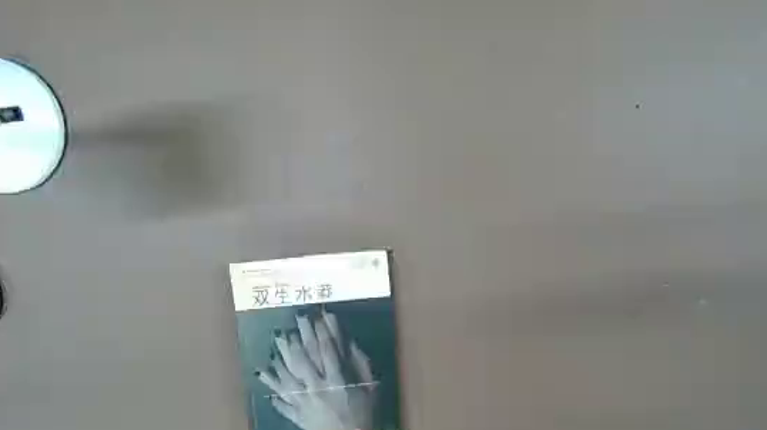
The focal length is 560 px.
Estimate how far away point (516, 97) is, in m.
0.570
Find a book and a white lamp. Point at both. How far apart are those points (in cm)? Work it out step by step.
Book: pixel (318, 339), depth: about 59.5 cm
White lamp: pixel (13, 120), depth: about 56.2 cm
Difference in the image plane: about 38.4 cm
Depth difference = 59.5 - 56.2 = 3.3 cm
Distance = sqrt(difference in the image plane^2 + depth difference^2) = sqrt(38.4^2 + 3.3^2) = 38.5 cm
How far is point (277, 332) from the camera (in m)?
0.588
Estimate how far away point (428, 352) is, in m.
0.618
